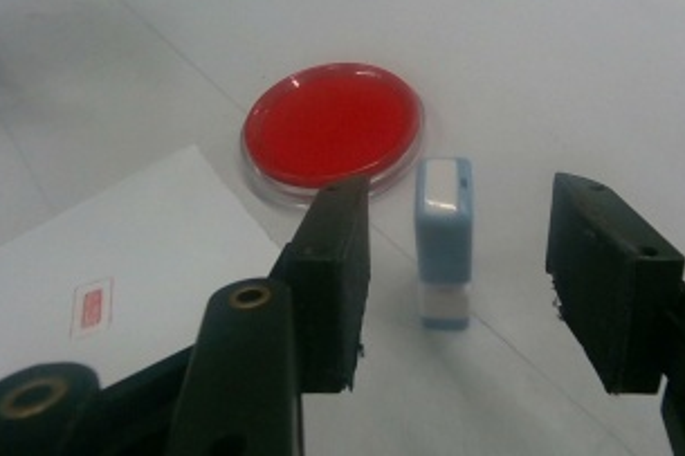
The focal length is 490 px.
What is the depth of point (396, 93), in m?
0.222
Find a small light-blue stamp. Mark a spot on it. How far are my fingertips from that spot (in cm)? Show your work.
Where the fingertips would meet: at (455, 214), depth ≈ 11.2 cm
Small light-blue stamp: at (443, 241), depth ≈ 12.5 cm
Forward = object depth - fingertip depth = 12.5 - 11.2 = 1.3 cm
Right of the fingertips ≈ -0.2 cm
Down from the fingertips ≈ 0.8 cm
Distance = √(forward² + right² + down²) = √(1.3² + (-0.2)² + 0.8²) = 1.5 cm
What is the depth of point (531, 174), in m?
0.204
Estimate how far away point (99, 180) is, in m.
0.217
